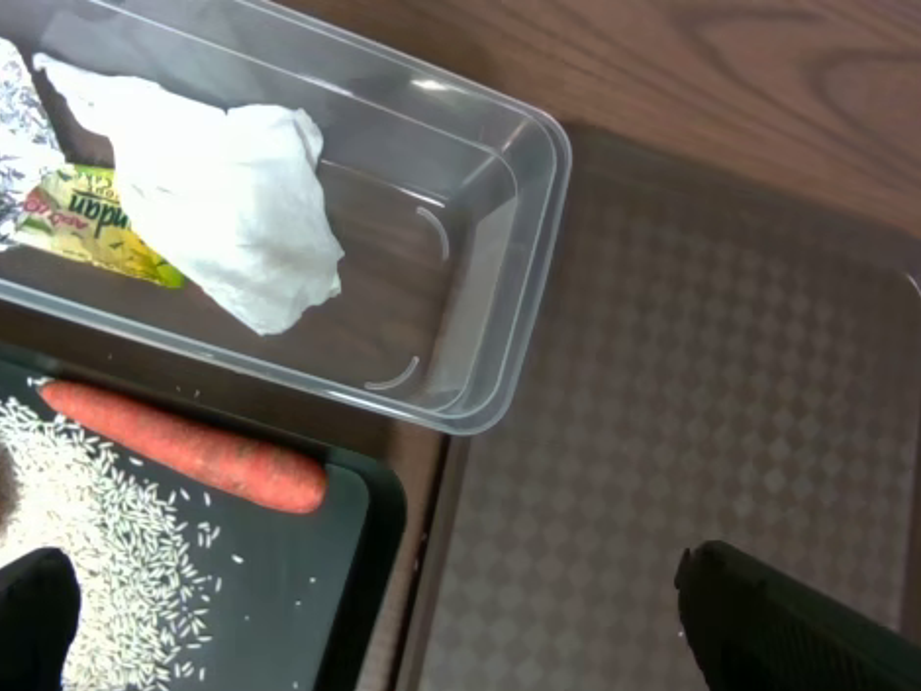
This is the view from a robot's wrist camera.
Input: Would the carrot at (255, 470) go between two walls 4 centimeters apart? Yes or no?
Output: yes
